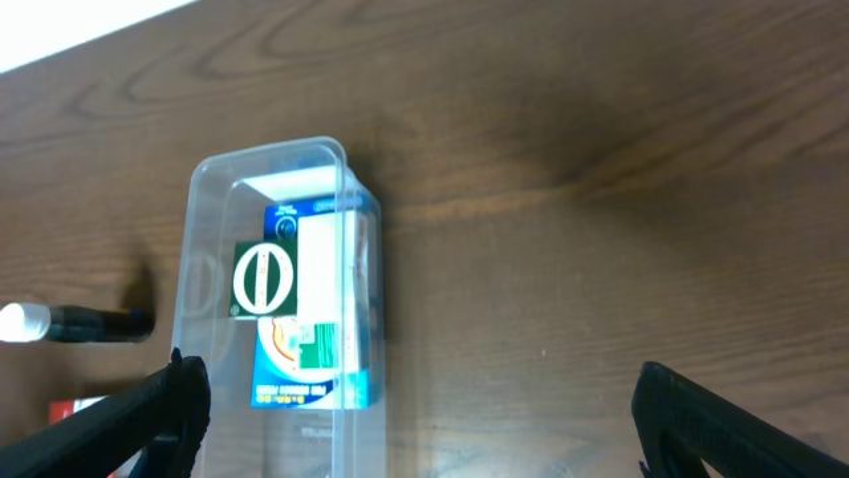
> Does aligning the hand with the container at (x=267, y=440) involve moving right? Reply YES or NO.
NO.
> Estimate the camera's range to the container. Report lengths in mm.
370 millimetres.
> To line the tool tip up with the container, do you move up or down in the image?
Down.
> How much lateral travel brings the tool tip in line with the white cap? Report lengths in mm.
Left: 313 millimetres.
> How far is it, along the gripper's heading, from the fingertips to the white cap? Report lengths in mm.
204 millimetres.
